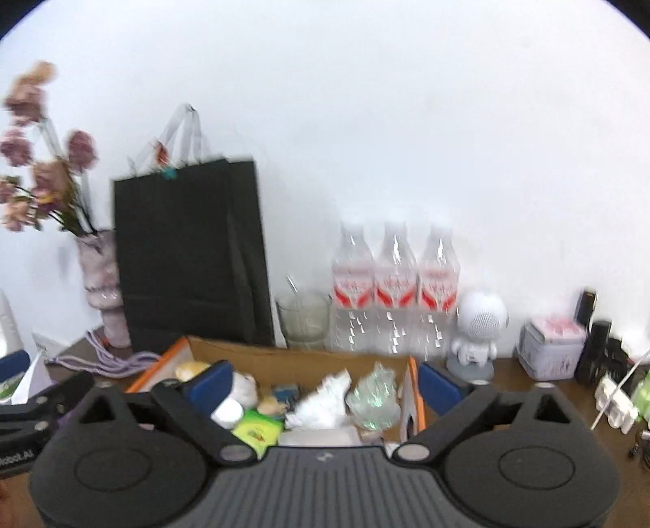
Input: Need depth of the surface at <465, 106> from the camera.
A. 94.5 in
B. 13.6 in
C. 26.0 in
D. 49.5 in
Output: B
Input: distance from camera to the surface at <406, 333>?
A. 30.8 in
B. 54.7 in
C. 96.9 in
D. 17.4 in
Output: D
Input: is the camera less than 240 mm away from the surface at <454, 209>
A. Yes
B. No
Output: B
